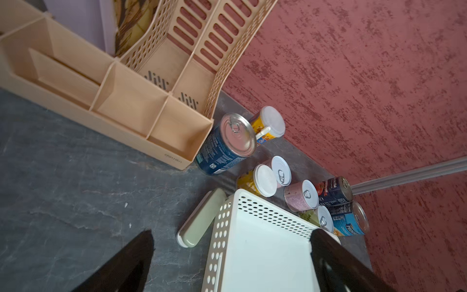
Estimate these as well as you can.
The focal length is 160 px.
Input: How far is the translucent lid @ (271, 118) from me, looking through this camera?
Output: ~32.9 centimeters
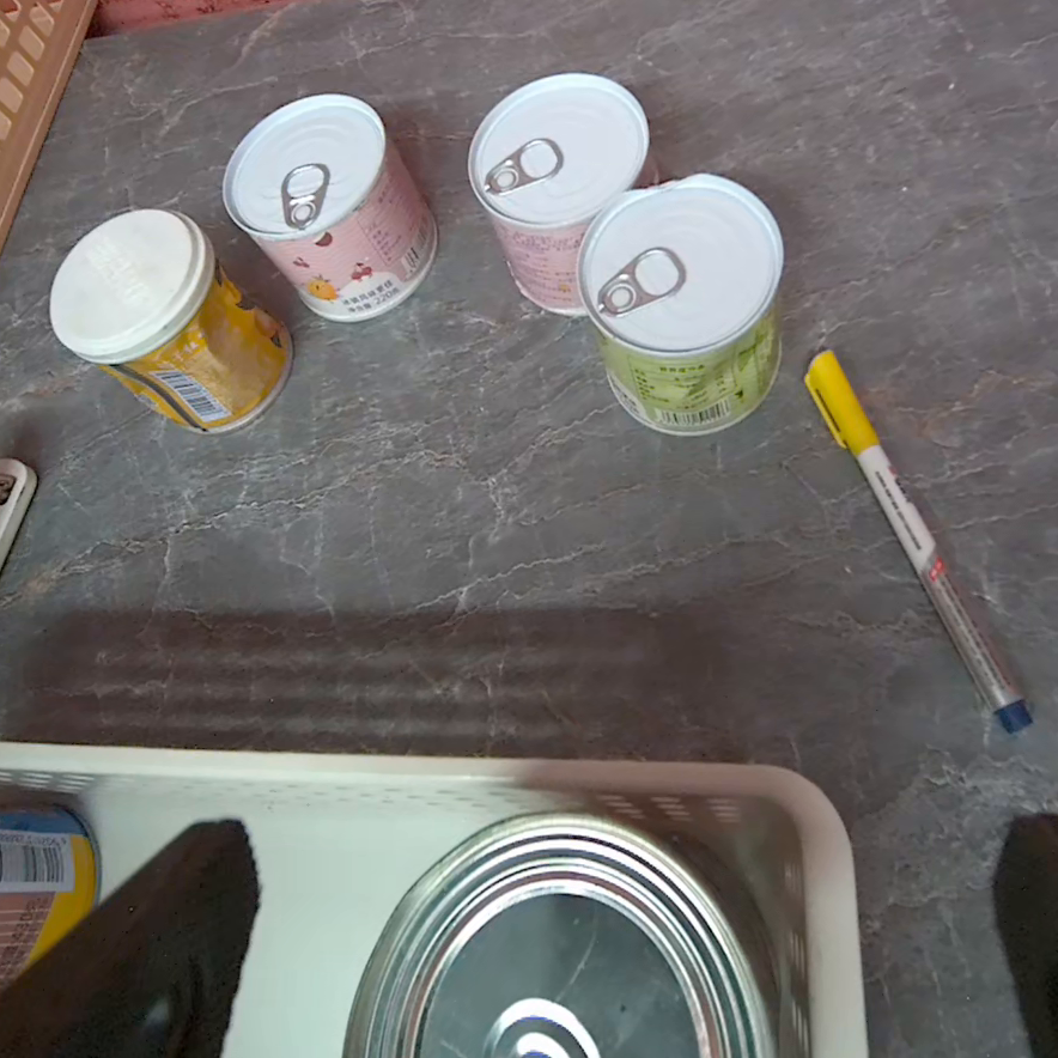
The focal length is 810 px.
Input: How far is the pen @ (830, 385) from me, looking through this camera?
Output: ~31.8 centimeters
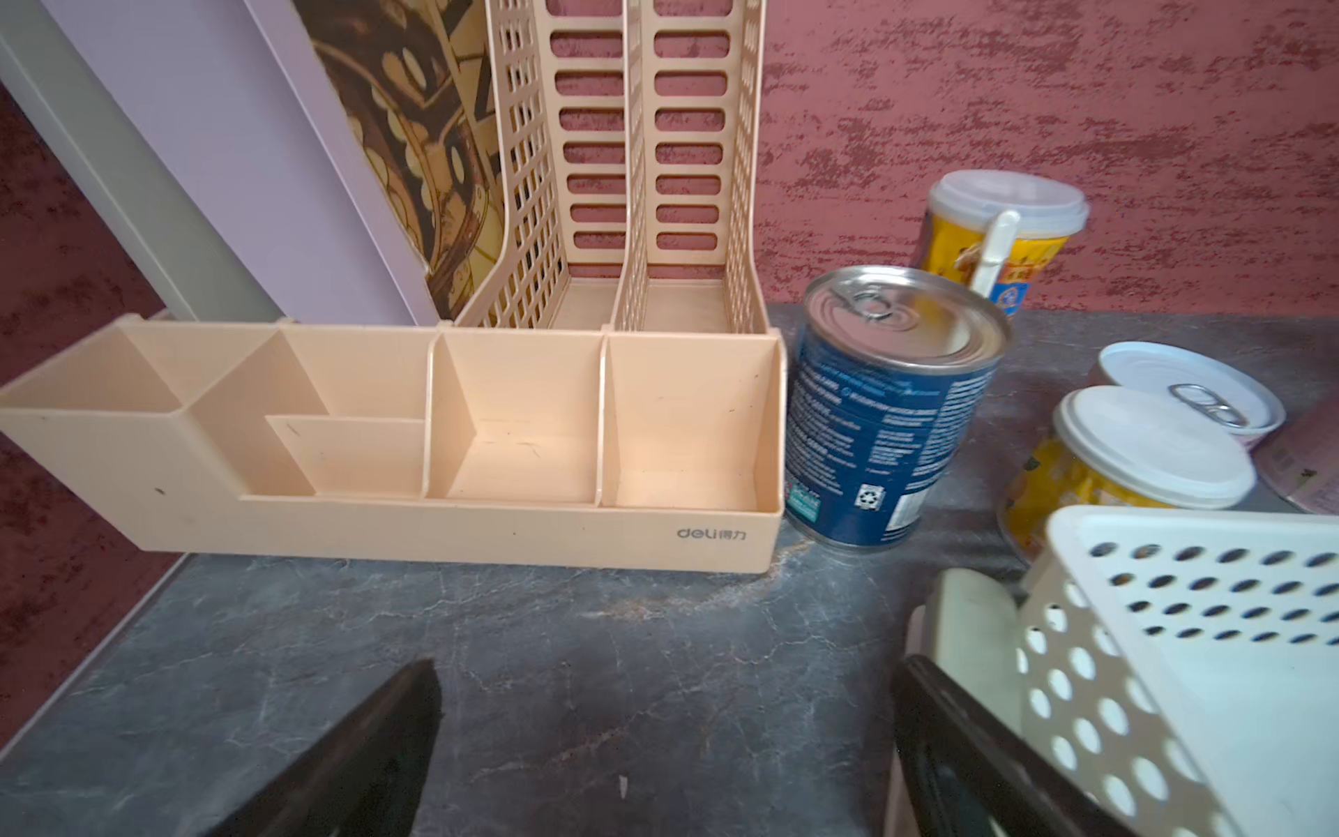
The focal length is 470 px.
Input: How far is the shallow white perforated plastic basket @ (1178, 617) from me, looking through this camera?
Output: ~18.9 centimeters
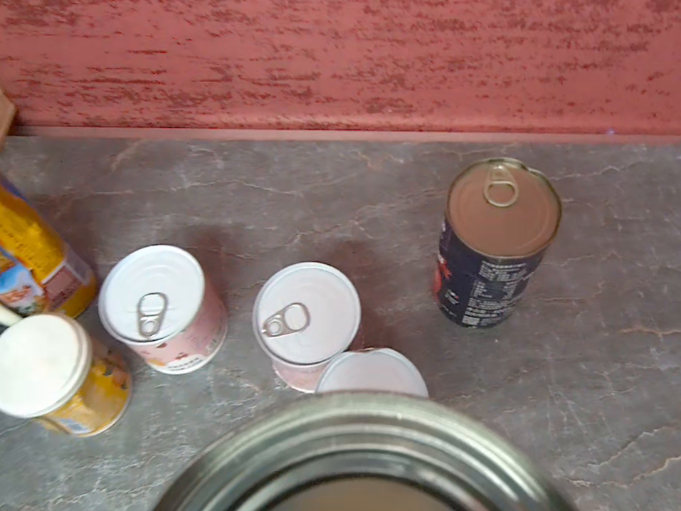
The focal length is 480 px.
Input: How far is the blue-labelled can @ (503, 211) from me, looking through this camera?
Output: ~31.1 centimeters
